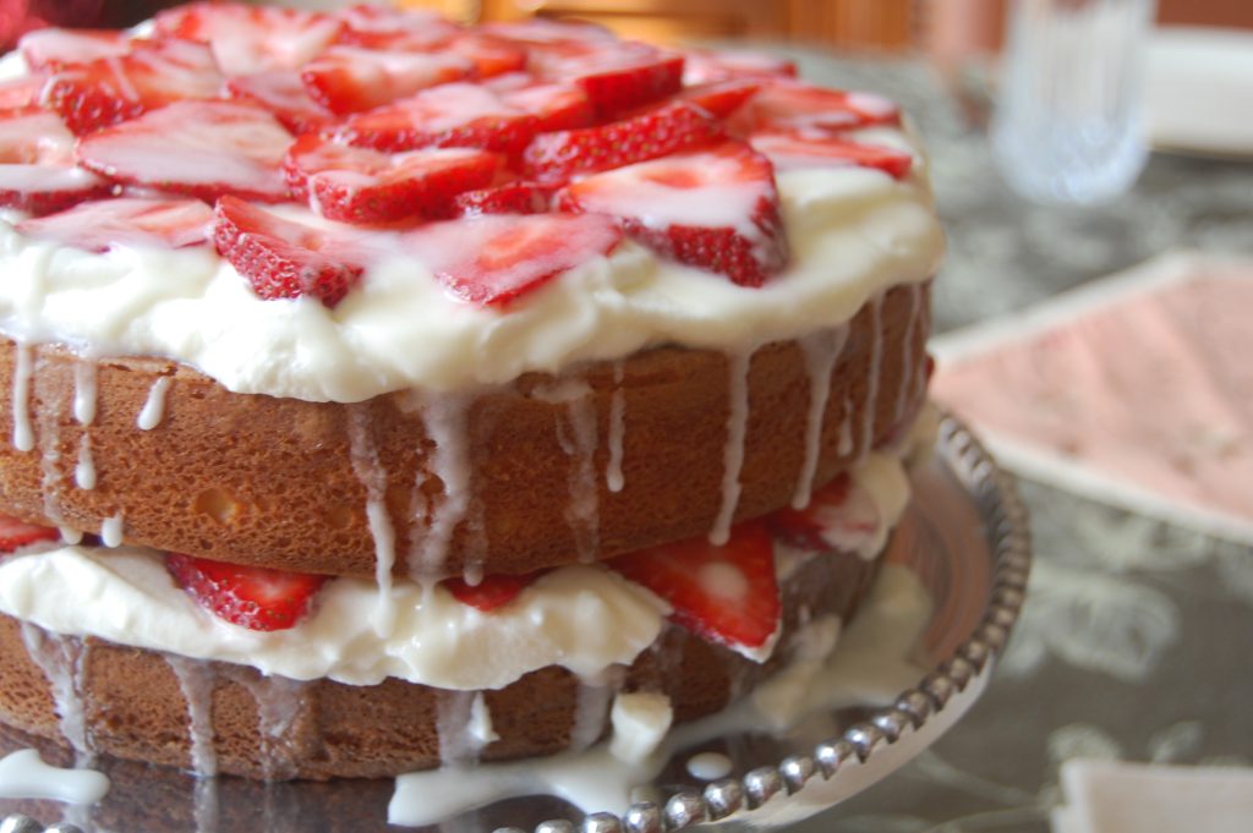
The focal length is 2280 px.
Prompt: What is the longest dimension of the white glaze drip @ (x=373, y=510) in cm?
Response: around 4 cm

Prompt: Taking depth into account, what's the distance between the white glaze drip @ (x=373, y=510) and the strawberry slice on top @ (x=695, y=209) in cm?
Response: around 7 cm

